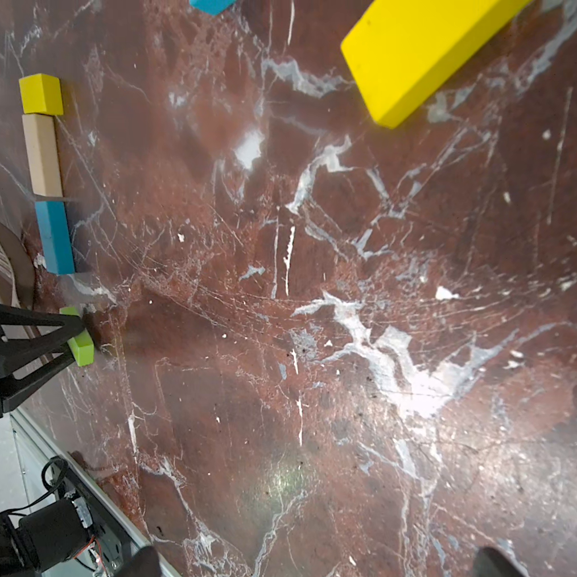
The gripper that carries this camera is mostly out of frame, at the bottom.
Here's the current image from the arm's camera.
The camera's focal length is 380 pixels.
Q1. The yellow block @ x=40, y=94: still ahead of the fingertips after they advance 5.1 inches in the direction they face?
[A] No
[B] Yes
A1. B

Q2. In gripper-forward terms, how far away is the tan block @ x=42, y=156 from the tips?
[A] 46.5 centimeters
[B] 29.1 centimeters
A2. B

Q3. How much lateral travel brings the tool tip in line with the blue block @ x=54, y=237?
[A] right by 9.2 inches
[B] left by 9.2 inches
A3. B

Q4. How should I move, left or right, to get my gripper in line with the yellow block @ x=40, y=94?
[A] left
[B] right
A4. A

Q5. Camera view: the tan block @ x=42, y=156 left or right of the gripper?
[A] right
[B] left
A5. B

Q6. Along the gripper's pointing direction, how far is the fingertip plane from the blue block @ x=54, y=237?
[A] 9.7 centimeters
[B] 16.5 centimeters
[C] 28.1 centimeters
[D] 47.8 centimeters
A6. C

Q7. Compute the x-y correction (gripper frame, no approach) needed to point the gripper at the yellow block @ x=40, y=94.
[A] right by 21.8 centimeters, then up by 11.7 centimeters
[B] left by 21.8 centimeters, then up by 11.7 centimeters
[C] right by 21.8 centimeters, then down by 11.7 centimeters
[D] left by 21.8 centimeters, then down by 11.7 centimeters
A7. B

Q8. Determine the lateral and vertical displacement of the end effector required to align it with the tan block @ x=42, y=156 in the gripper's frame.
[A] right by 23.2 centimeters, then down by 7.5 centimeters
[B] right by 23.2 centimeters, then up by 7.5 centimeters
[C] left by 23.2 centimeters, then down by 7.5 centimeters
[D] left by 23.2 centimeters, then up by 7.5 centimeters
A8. D

